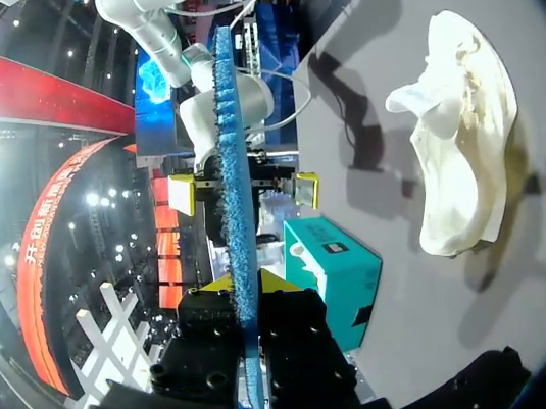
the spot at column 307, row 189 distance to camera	17.6 centimeters
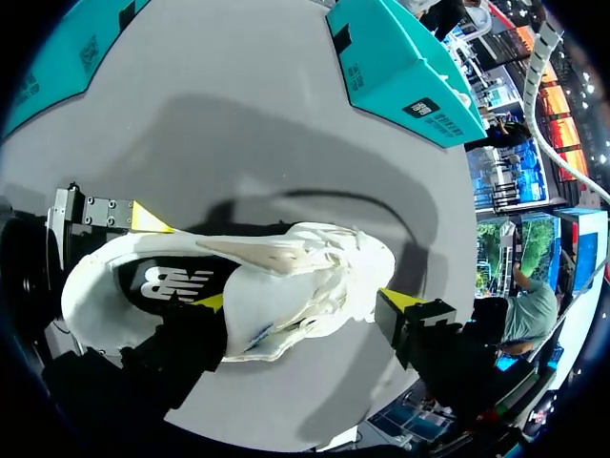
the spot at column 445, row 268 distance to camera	39.2 centimeters
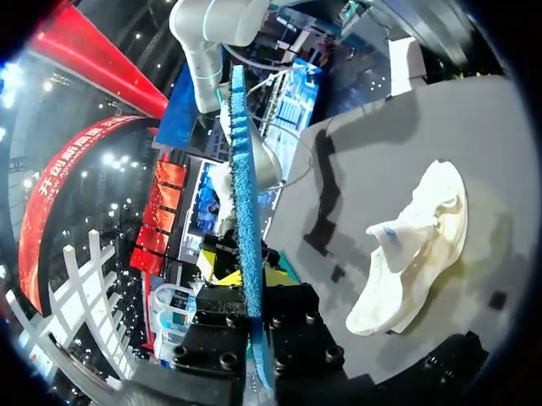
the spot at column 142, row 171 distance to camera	472.3 centimeters
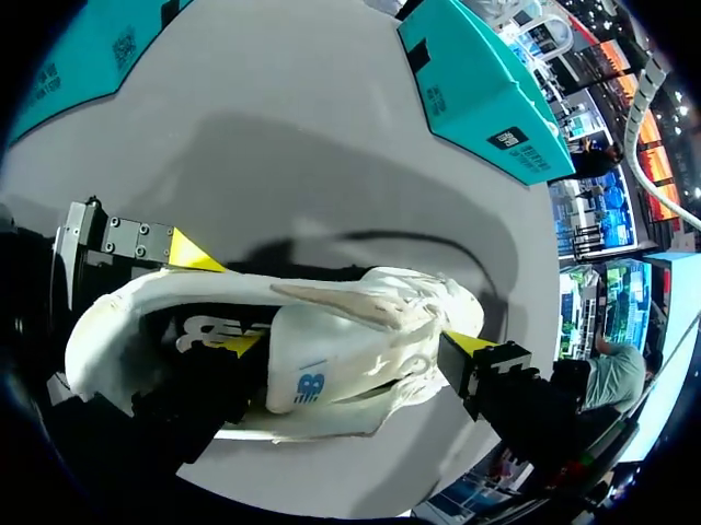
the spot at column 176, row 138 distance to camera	13.6 centimeters
